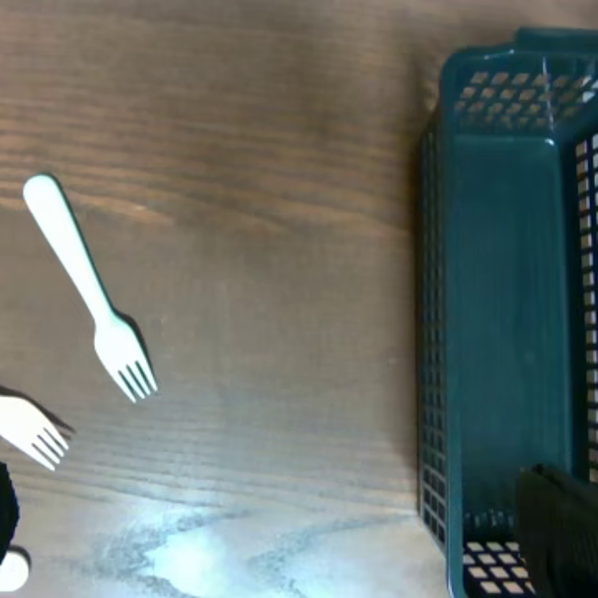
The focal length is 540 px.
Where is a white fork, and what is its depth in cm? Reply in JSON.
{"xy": [118, 348], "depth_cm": 34.3}
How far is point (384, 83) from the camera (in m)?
0.373
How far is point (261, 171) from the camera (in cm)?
36.4
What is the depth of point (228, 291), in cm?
35.6
